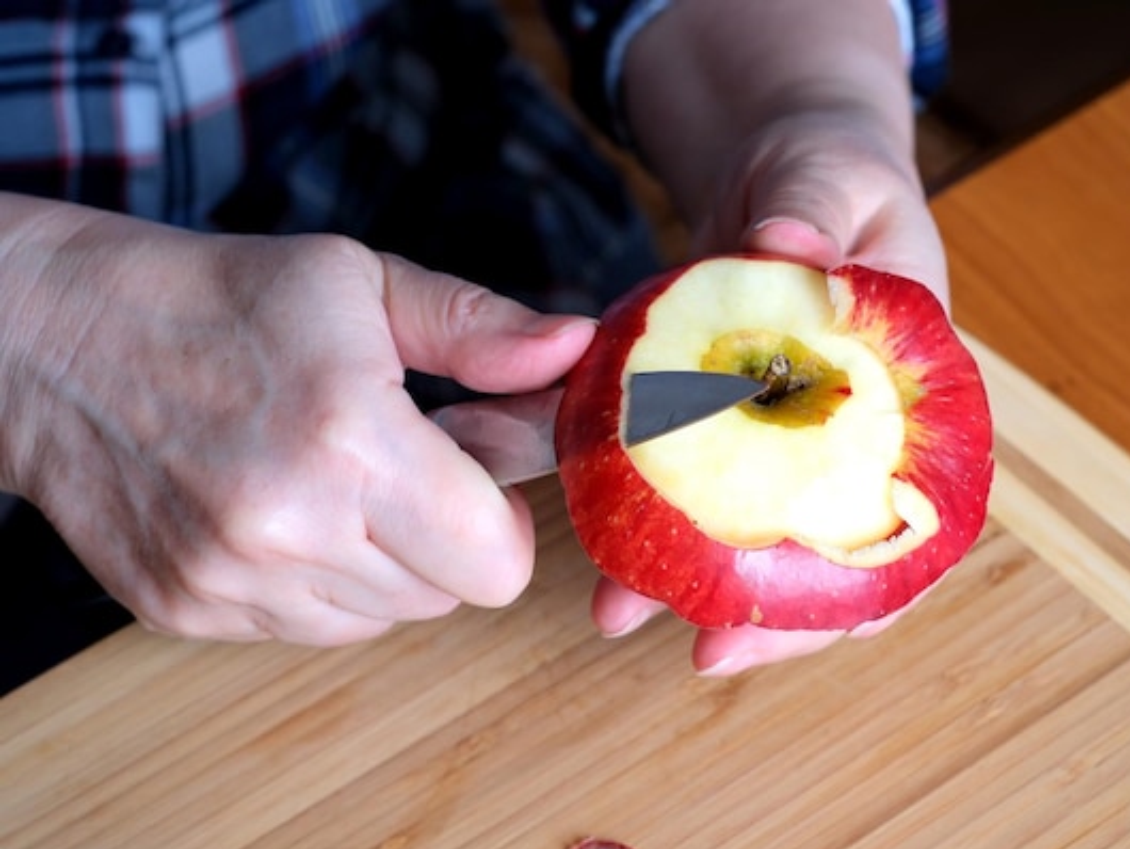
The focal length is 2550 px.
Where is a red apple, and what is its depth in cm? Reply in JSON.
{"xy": [787, 453], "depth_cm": 47.6}
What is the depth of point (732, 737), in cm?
51.1
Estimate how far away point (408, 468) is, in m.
0.479
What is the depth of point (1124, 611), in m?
0.528
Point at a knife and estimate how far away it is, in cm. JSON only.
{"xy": [536, 419], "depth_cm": 50.0}
